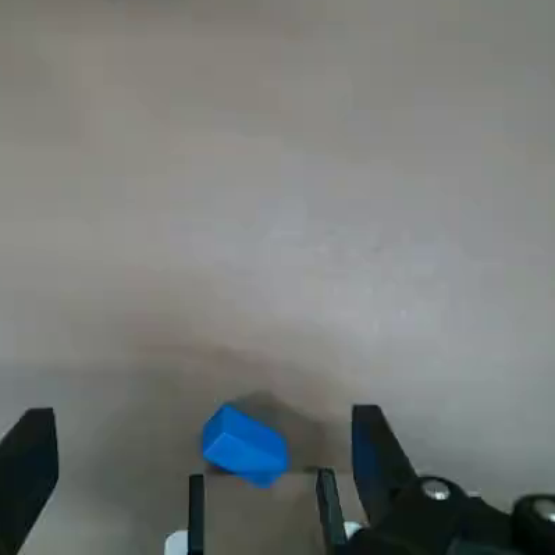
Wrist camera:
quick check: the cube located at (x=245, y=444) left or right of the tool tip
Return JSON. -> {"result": "right"}
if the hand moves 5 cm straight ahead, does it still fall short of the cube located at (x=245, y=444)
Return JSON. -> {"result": true}
